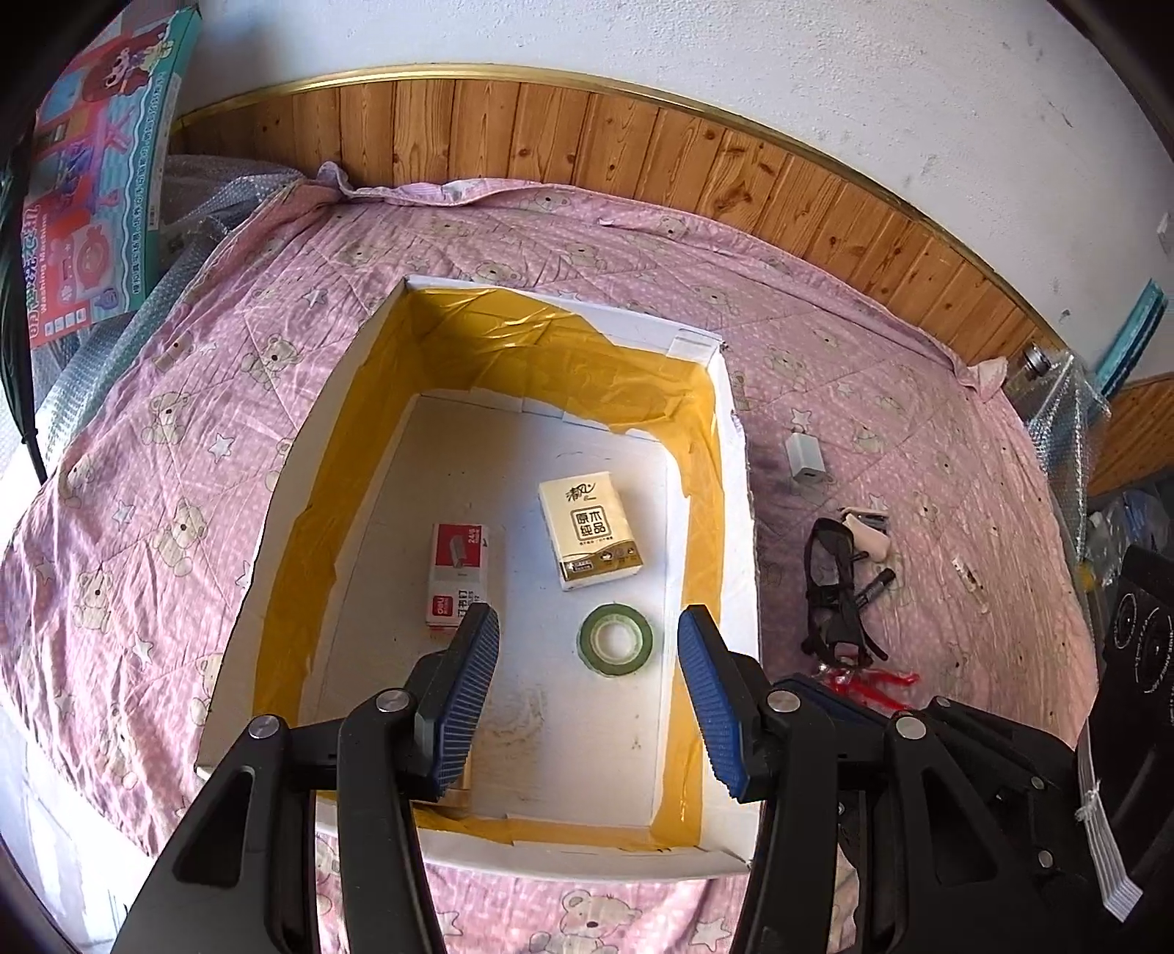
How wide is the box at 588,528 where the fingers would close on it in m? Close to 0.053 metres.
What's the camera's distance to the box at 588,528 in m? 0.298 metres or so.
